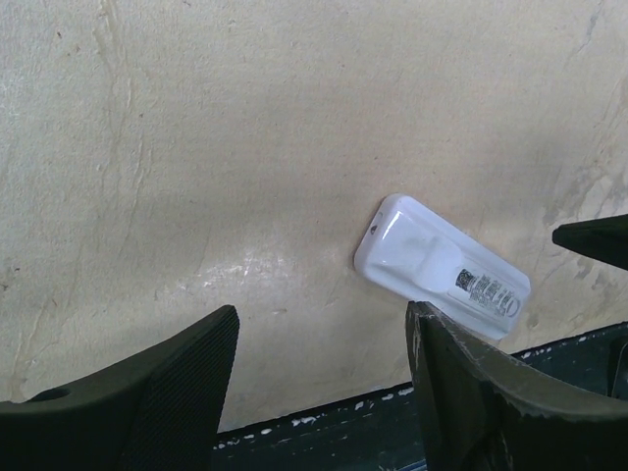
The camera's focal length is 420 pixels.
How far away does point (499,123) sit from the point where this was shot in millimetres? 249 mm
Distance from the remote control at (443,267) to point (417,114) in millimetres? 84 mm
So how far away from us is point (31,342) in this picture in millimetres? 178 mm
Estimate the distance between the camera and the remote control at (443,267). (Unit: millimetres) 226 mm
